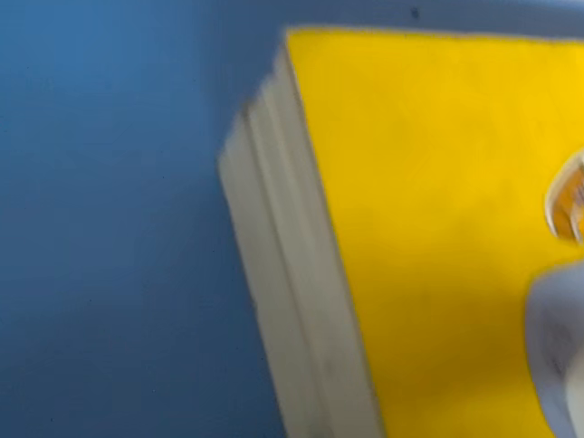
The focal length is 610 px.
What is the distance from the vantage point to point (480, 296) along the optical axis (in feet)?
0.320

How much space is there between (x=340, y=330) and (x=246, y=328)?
3.3 cm

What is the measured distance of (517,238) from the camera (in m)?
0.103

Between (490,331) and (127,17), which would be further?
(127,17)

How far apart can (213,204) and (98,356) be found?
0.099 ft

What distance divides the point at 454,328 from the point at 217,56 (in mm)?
81

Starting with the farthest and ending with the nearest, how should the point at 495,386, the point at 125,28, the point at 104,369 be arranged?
1. the point at 125,28
2. the point at 104,369
3. the point at 495,386

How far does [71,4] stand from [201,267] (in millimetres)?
56

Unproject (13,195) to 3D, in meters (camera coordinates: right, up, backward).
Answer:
(-0.042, 0.005, -0.124)

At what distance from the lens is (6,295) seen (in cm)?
11.9

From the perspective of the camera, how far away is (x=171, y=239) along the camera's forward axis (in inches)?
5.03

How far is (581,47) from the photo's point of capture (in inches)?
4.99

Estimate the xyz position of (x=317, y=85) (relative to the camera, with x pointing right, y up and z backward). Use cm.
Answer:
(0.4, 2.0, -10.1)

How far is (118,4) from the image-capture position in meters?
0.144

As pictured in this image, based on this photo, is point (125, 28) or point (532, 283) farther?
point (125, 28)

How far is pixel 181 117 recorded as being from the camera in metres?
0.138

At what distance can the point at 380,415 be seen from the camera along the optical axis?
0.088 metres

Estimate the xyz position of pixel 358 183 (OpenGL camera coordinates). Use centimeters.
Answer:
(1.0, 0.5, -9.8)

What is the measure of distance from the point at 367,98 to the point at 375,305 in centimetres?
3.2

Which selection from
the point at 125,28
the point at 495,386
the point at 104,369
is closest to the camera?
the point at 495,386

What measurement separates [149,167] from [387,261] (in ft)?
0.182

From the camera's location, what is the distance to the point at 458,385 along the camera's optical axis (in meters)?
0.091
